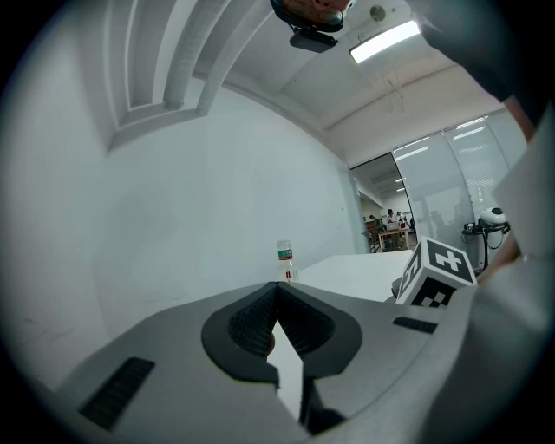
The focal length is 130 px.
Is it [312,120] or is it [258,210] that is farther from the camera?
[312,120]

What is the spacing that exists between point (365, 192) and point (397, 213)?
5.392ft

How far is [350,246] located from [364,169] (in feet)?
7.043

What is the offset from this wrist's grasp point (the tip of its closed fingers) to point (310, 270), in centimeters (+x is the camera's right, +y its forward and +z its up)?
(19.1, 66.3, -26.1)

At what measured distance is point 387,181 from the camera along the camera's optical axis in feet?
10.726

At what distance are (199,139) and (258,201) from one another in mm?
577

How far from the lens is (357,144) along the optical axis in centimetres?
245.0

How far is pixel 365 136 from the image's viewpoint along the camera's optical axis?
91.14 inches

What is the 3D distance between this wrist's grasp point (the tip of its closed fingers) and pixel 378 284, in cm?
49.1

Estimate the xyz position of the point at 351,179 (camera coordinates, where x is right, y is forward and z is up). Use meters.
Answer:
(1.474, 2.360, 0.816)

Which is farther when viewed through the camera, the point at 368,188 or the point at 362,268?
the point at 368,188

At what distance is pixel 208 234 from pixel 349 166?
3068mm

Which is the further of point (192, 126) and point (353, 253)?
point (353, 253)

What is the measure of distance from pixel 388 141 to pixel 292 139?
243.9 cm

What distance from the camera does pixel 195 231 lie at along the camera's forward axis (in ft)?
1.964

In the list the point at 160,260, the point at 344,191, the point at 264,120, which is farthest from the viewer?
the point at 344,191

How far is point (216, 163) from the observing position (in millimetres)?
738

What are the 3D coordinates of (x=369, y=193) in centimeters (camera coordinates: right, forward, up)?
(274.2, 340.7, 77.6)

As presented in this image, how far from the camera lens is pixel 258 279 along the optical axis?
2.514 feet

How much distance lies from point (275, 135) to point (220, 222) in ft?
3.320

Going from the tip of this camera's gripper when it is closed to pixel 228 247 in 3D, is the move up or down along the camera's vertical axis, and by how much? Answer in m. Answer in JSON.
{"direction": "down", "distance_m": 0.102}

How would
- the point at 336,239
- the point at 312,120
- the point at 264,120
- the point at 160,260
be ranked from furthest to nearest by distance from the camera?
the point at 312,120 > the point at 336,239 > the point at 264,120 > the point at 160,260

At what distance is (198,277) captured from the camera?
0.559m

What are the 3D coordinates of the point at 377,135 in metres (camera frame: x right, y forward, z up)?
(2.183, 2.161, 1.847)

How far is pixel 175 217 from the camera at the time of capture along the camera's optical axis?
0.549m

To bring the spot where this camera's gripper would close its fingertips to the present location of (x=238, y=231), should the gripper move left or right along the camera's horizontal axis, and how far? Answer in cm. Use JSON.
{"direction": "left", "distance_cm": 23.8}

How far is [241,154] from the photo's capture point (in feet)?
2.846
